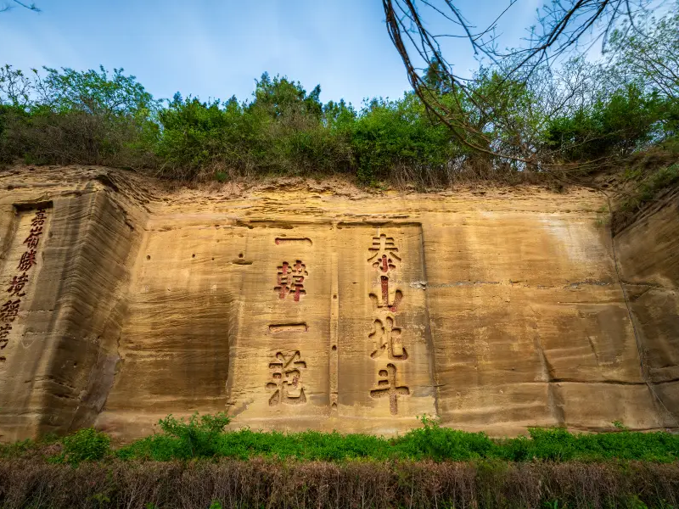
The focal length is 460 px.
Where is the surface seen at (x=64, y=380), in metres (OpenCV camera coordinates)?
(-3.65, 1.67, 6.13)

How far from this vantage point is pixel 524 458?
5.05 metres

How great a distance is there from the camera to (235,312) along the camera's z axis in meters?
7.08

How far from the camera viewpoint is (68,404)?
20.2 feet

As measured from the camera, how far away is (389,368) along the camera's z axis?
266 inches

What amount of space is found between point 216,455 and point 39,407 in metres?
2.48

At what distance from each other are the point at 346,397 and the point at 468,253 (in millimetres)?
3009

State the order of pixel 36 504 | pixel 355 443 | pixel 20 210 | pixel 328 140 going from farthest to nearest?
pixel 328 140 → pixel 20 210 → pixel 355 443 → pixel 36 504

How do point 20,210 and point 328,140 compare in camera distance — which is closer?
point 20,210

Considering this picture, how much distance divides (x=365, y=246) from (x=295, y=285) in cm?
134

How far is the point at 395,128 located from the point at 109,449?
6.99 meters

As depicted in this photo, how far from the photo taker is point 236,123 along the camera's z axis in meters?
9.19

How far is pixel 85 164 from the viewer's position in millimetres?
8589

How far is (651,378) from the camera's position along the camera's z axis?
6.44 metres

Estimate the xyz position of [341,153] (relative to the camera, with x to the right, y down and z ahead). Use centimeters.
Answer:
(4, -194, 881)

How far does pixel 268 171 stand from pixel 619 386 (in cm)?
674

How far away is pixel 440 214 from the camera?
26.1ft

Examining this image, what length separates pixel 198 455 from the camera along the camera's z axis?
16.5 feet

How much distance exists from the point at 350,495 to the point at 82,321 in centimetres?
463

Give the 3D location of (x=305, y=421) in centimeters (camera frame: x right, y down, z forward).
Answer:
(-46, 231, 640)

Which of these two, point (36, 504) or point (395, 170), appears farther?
point (395, 170)

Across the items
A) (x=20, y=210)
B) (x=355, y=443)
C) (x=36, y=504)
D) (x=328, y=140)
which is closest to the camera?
(x=36, y=504)
